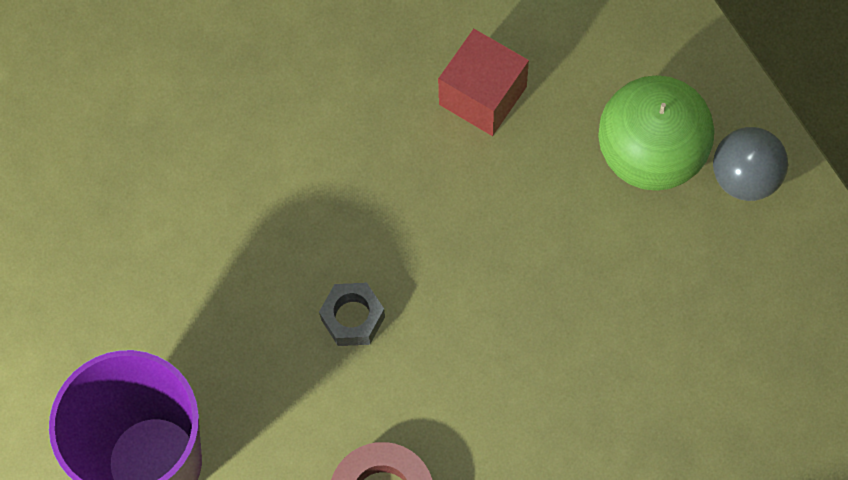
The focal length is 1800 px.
<question>I'd like the distance from the camera to the nut seen at (347, 296). Answer in millimeters.</question>
<answer>1030</answer>
<question>How far is the nut seen at (347, 296) to the cup seen at (126, 420)? Answer in millimeters.</question>
<answer>142</answer>
<question>distance from camera to the cup seen at (126, 420)? Answer in millimeters.</question>
<answer>1006</answer>
<question>the depth at the ball seen at (750, 163)? Answer in millimeters.</question>
<answer>1021</answer>
<question>Depth reading at the cube seen at (483, 82)? Answer in millimeters.</question>
<answer>1044</answer>
<question>Estimate depth: the surface at (797, 426). Answer in millimeters.</question>
<answer>1012</answer>
<question>How far into the scene is the surface at (99, 296), counting from the camera? Answer in millimeters.</question>
<answer>1046</answer>
